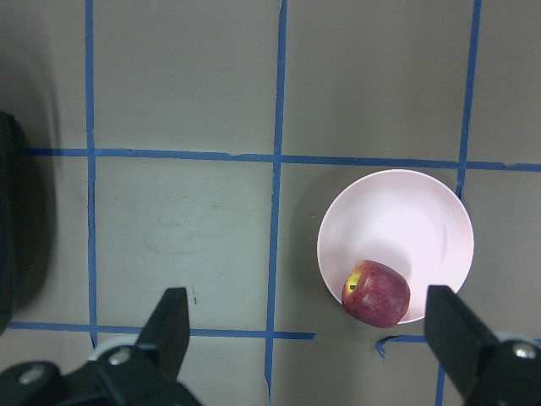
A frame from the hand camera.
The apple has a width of 8 centimetres.
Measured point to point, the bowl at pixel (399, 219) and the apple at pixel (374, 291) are 11 centimetres apart.
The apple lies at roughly 45 centimetres from the camera.
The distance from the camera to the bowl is 51 centimetres.
